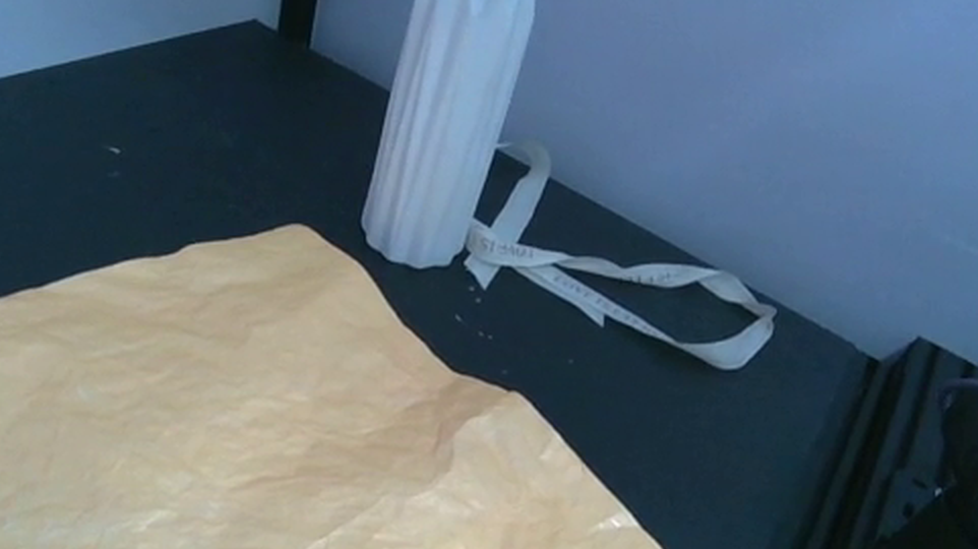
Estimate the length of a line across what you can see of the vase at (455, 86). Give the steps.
Physical size: about 7.7 cm
Edges: (397, 71), (509, 101)
Size in pixels = sqrt((509 - 397)^2 + (101 - 71)^2) = 116 px
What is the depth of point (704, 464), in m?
0.53
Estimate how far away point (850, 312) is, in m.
0.72
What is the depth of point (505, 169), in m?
0.76
